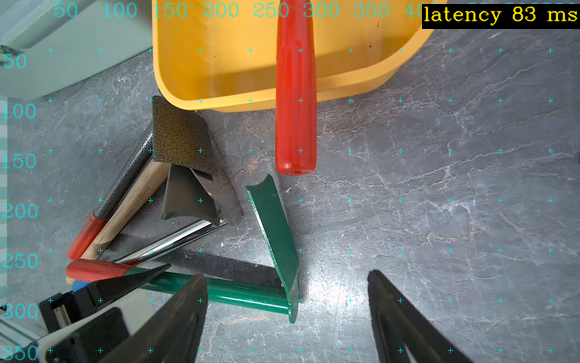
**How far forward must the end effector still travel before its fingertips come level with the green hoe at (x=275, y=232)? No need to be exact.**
In the pointing direction, the distance still to close between the jaws and the green hoe at (x=275, y=232) is 10 centimetres.

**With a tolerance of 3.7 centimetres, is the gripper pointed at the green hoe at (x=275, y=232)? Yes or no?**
No

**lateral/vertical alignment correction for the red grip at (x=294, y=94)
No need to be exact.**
For the TCP to aim directly at the red grip at (x=294, y=94), the required in-plane correction is 0 centimetres right and 7 centimetres up.

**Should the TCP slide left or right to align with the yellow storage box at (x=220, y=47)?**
The yellow storage box at (x=220, y=47) is positioned to the gripper's left.

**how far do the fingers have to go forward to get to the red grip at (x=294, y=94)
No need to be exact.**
Projected onto the approach axis, the distance from the fingertips to the red grip at (x=294, y=94) comes to 7 centimetres.

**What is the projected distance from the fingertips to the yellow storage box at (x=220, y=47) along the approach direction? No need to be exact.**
The approach depth from the fingertips to the yellow storage box at (x=220, y=47) is about 23 centimetres.

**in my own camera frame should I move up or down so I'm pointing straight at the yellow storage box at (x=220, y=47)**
In the camera picture, the jaws need to travel toward the yellow storage box at (x=220, y=47) by going up.

